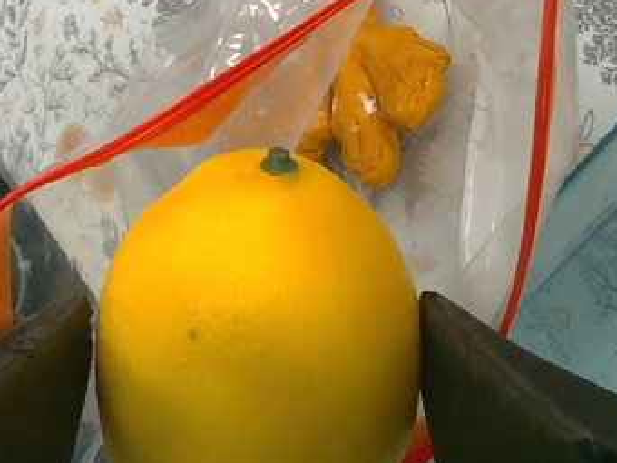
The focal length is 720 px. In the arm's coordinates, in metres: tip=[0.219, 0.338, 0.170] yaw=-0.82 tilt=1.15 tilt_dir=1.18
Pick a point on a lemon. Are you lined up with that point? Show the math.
Lemon: at (262, 320)
Spot straight below the gripper: (253, 312)
Offset right in the image: about 0.023 m
Offset up in the image: about -0.001 m
Image right, in the arm's axes = (cos(yaw), sin(yaw)) = (cos(-0.82), sin(-0.82)) = (0.682, -0.731)
Image up, in the arm's axes = (-sin(yaw), cos(yaw)) = (0.731, 0.682)
Move = offset right * image right + offset up * image up = 0.023 * (0.682, -0.731) + (-0.001) * (0.731, 0.682) = (0.015, -0.017) m
Goal = tip + move = (0.219, 0.338) + (0.015, -0.017) = (0.234, 0.321) m
Length of the move = sqrt(0.015^2 + (-0.017)^2) = 0.023 m
Lined up (within 0.02 m)? 0.023 >= 0.02, so no
